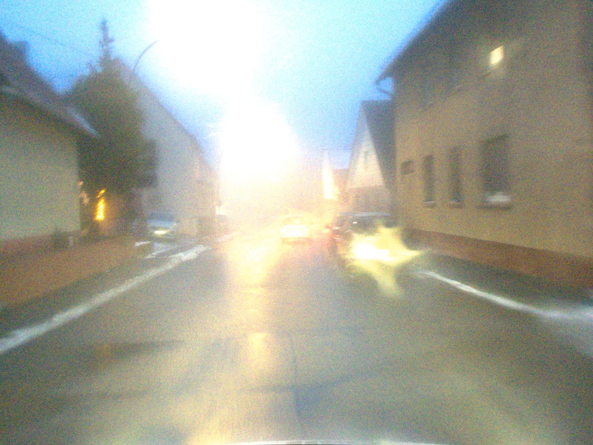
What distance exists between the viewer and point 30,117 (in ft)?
43.5

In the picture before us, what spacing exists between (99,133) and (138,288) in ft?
22.9

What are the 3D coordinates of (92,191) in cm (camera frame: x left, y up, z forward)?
(676, 98, 1985)

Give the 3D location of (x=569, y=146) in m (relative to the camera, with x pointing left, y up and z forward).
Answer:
(-4.88, 1.29, 10.64)

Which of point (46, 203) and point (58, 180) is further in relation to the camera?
point (58, 180)

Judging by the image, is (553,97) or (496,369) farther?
(553,97)

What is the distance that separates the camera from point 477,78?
49.1 ft

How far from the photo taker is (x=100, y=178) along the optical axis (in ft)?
64.1

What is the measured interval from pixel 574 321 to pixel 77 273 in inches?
433

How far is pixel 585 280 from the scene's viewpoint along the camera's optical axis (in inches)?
404

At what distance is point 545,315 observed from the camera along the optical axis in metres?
8.83

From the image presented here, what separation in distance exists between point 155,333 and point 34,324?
1922 millimetres

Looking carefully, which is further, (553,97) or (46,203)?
(46,203)

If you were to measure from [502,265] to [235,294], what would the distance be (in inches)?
246

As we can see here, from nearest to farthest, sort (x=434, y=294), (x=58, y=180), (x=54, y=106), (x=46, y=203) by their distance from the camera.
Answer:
(x=434, y=294) → (x=54, y=106) → (x=46, y=203) → (x=58, y=180)

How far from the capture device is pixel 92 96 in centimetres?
1971

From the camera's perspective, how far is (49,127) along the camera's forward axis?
14.8 metres

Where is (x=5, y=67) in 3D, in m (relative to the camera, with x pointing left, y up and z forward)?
(4.92, 2.50, 10.15)

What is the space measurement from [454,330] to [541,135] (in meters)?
5.60

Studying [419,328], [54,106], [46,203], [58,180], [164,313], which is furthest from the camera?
[58,180]

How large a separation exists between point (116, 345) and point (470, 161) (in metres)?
11.1

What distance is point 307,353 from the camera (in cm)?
681

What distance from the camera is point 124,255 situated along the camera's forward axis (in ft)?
63.5
